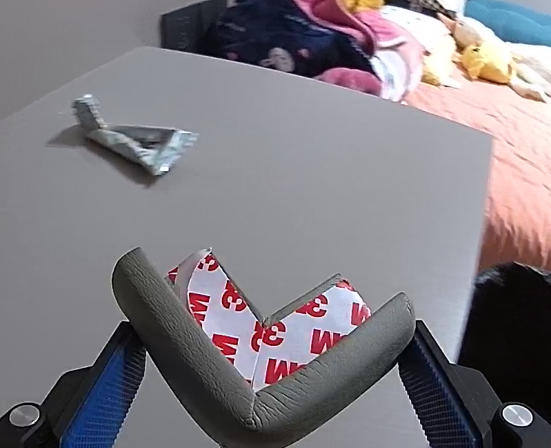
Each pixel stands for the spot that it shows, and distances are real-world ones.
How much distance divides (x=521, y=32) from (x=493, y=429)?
192.6 centimetres

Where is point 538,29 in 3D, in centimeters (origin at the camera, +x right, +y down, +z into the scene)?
(114.8, -85.4, 145.9)

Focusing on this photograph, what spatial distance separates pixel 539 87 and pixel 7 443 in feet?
5.43

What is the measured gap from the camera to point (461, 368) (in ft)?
0.29

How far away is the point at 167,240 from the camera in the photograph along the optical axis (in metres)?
0.28

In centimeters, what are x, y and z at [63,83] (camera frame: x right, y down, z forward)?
(-27.2, -18.0, 47.7)

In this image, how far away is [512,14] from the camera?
5.040 ft

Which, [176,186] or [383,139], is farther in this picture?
[383,139]

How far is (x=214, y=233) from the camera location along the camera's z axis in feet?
0.95

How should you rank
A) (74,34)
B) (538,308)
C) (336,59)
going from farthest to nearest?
(336,59), (74,34), (538,308)

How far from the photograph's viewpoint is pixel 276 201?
31.8 centimetres

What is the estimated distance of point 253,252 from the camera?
0.28m

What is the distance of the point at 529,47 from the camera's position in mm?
1362

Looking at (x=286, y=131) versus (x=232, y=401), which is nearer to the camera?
(x=232, y=401)

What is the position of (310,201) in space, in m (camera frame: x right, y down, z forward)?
(0.026, -0.017, 0.320)

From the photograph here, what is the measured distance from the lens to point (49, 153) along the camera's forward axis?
1.180 feet

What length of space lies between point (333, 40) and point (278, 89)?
0.22m

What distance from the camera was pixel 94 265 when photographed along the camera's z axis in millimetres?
261

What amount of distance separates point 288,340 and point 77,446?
5.9 cm

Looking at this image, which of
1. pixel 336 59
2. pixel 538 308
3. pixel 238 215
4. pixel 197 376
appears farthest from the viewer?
pixel 336 59

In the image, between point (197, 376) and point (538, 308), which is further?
point (538, 308)

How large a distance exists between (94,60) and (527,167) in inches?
38.01

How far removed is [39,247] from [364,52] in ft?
1.89
